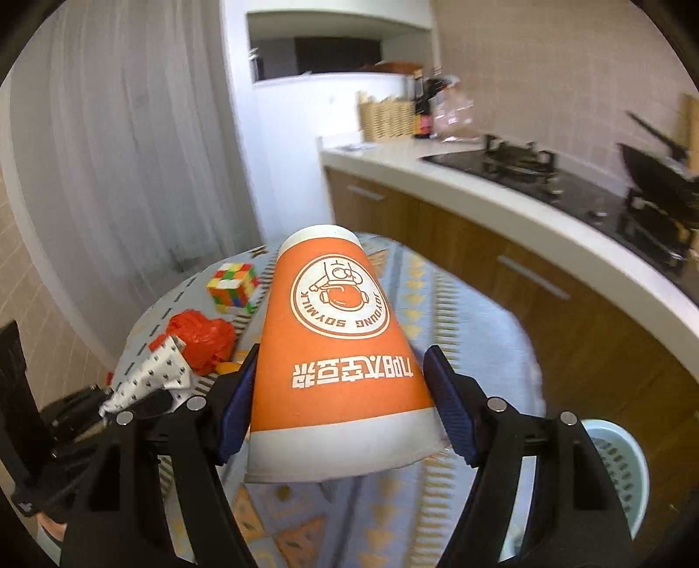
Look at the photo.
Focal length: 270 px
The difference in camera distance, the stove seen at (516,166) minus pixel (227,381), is 42.4 centimeters.
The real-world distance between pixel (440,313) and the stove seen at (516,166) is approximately 45.8 centimeters.
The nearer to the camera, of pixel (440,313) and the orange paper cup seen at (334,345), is the orange paper cup seen at (334,345).
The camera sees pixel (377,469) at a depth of 6.5 centimeters.
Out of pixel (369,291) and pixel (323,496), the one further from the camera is pixel (323,496).
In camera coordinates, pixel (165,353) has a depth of 14.0 centimeters.
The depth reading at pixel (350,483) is 19.8 centimeters.
